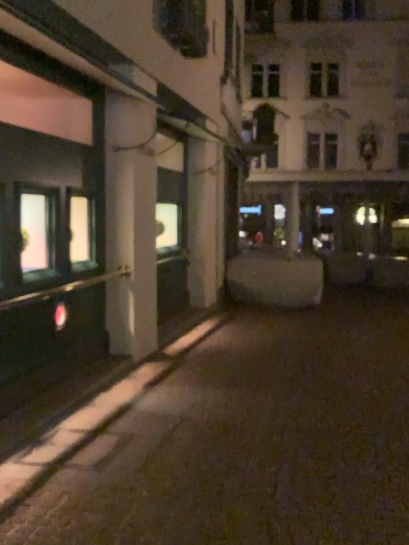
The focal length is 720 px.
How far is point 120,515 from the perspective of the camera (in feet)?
12.3

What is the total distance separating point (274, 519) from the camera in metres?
3.79

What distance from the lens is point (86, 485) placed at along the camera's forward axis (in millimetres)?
4096

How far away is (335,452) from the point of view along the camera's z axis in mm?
4847

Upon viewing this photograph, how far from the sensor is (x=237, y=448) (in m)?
4.83
